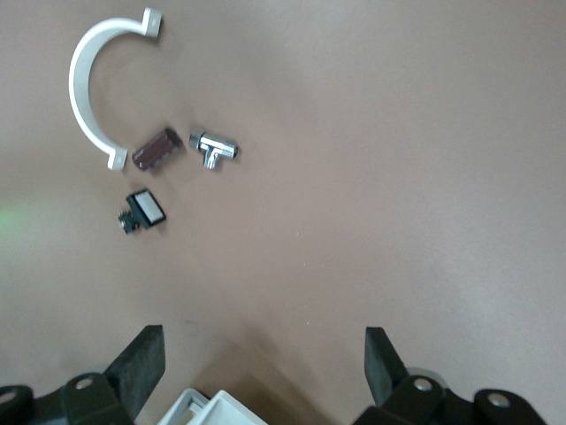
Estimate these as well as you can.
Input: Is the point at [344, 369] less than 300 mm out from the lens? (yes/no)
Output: No.
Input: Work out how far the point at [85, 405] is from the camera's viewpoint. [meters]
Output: About 0.092 m.
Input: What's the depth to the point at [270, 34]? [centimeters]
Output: About 38.8 cm.
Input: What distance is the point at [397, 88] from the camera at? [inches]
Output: About 14.7 in.
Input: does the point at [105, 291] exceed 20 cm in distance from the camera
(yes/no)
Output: Yes.
